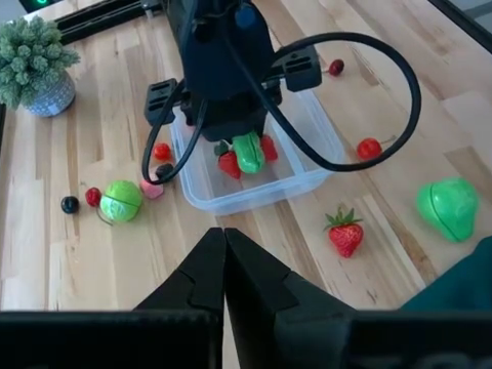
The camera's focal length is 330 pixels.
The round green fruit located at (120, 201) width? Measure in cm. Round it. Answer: The round green fruit located at (120, 201) is approximately 5 centimeters in width.
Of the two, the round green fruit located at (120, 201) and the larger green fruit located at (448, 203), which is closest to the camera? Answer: Depth-wise, of the round green fruit located at (120, 201) and the larger green fruit located at (448, 203), the nearer is the larger green fruit.
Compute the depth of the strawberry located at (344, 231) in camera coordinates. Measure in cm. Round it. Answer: From the lens, the strawberry located at (344, 231) is about 33 centimeters away.
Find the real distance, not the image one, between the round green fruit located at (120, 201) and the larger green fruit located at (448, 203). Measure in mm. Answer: The larger green fruit located at (448, 203) lies at a distance from the round green fruit located at (120, 201) of about 340 millimeters.
